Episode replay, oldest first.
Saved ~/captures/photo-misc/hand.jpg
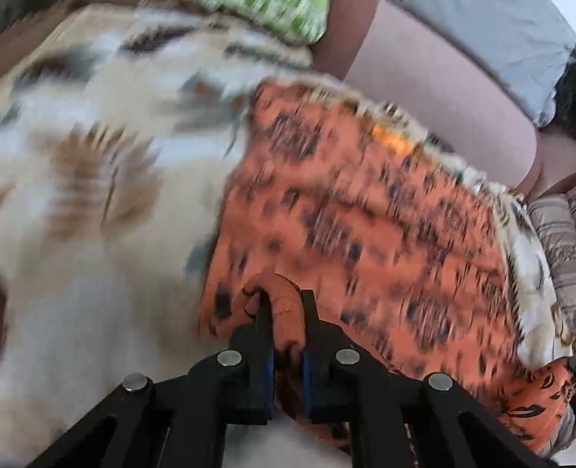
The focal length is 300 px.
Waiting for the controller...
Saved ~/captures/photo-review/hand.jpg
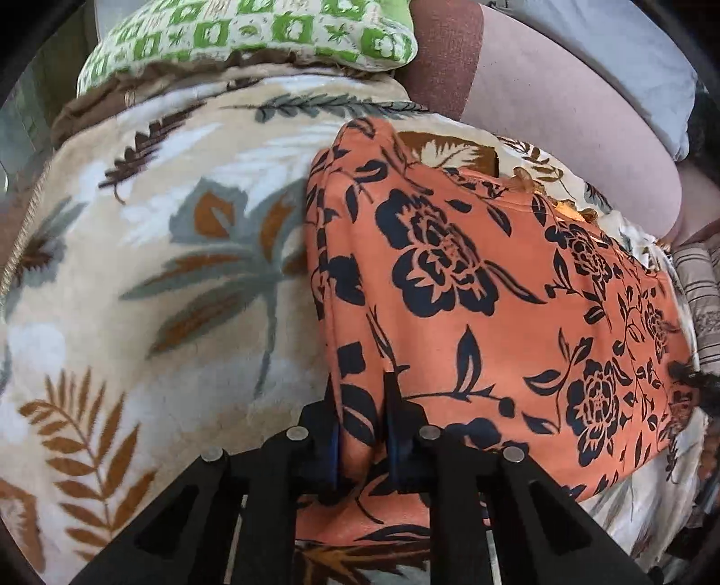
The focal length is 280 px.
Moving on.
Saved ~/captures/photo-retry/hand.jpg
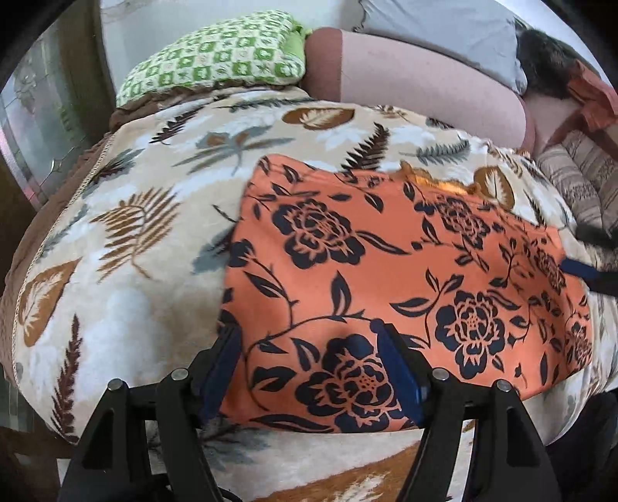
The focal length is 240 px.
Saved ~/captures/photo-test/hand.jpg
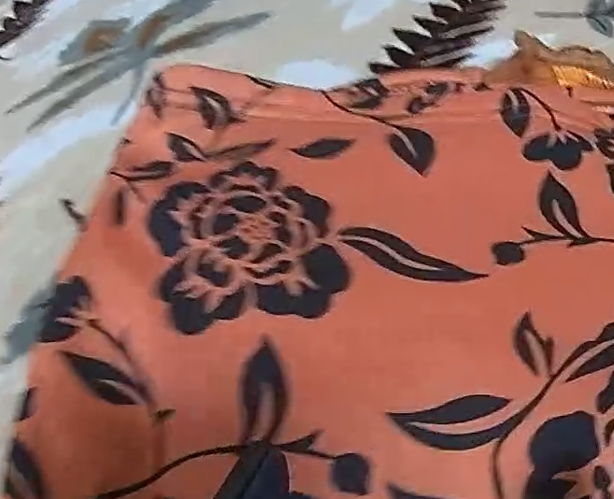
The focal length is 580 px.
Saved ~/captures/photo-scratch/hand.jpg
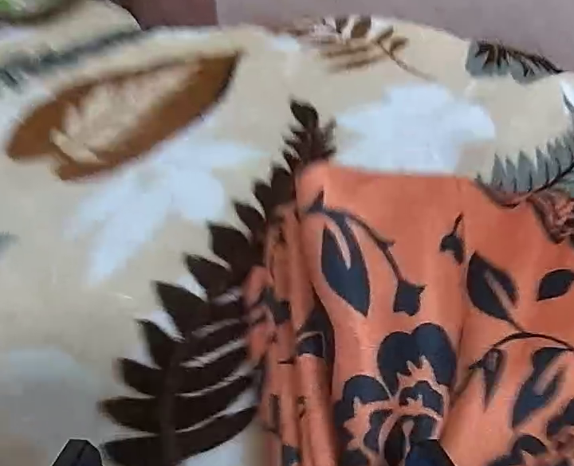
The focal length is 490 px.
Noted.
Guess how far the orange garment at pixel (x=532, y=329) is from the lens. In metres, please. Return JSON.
{"answer_m": 0.163}
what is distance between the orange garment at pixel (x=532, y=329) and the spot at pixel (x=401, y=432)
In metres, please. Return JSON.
{"answer_m": 0.066}
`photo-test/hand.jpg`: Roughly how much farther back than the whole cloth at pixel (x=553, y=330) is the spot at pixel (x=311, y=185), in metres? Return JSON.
{"answer_m": 0.058}
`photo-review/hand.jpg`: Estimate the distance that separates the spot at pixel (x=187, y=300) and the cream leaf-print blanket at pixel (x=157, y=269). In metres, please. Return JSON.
{"answer_m": 0.036}
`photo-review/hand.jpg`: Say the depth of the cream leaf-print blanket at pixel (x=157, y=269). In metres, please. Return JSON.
{"answer_m": 0.141}
